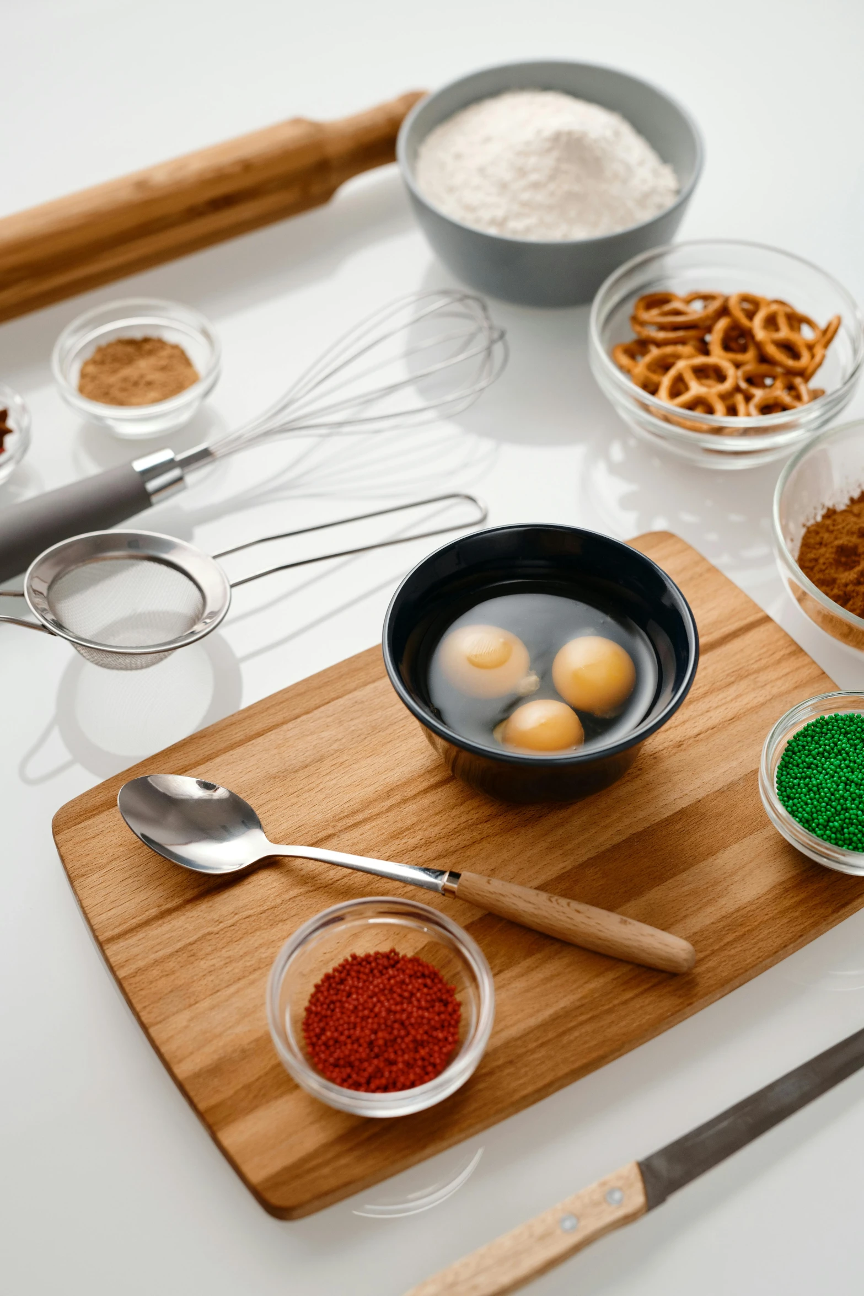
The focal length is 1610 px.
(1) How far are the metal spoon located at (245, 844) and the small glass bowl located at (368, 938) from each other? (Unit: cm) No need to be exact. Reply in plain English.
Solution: The direct distance between the metal spoon located at (245, 844) and the small glass bowl located at (368, 938) works out to 5 centimetres.
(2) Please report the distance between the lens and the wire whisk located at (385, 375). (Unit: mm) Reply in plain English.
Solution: The wire whisk located at (385, 375) appears at a camera distance of 727 millimetres.
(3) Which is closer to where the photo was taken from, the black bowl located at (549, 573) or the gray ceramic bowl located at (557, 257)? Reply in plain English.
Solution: Between the black bowl located at (549, 573) and the gray ceramic bowl located at (557, 257), the one that comes first in depth is the black bowl.
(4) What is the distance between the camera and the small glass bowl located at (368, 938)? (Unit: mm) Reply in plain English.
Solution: Relative to the camera, the small glass bowl located at (368, 938) sits at a depth of 528 millimetres.
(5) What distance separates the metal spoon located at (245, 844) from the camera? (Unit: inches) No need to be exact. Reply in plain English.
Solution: The z-distance from the camera to the metal spoon located at (245, 844) is 22 inches.
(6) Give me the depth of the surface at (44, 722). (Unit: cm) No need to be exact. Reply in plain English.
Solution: The estimated depth of the surface at (44, 722) from the camera is 61 centimetres.
